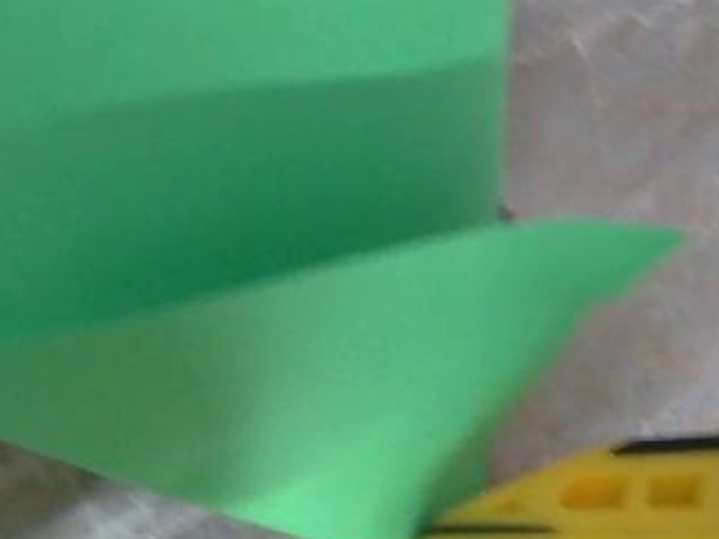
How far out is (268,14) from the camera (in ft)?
0.310

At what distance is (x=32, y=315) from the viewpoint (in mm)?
86

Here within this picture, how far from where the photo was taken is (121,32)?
0.274 feet

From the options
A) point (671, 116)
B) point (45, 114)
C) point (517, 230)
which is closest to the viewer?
point (45, 114)

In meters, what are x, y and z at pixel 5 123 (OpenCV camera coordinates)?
(-0.032, -0.013, 0.079)

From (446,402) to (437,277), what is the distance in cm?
2.3

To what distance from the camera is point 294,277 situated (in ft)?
0.356

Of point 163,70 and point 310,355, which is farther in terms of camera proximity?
point 310,355

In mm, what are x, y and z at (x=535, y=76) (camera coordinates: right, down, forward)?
(25, -28, 128)

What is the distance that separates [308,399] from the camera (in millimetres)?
117

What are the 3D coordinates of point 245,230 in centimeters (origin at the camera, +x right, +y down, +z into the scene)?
(-1.3, -0.4, 10.1)

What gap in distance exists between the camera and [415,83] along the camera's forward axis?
0.368ft

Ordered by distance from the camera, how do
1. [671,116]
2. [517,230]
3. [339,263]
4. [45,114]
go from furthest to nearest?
[671,116] > [517,230] > [339,263] > [45,114]

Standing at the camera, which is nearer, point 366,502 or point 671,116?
point 366,502

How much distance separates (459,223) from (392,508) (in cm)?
4.6

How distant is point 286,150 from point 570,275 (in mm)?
69

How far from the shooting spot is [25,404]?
0.089m

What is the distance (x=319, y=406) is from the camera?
0.389 feet

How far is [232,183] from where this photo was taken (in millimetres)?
98

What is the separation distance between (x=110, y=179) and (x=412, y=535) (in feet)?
0.273

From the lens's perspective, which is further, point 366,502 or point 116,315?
point 366,502

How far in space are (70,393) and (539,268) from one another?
81 millimetres

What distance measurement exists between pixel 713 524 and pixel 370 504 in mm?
49
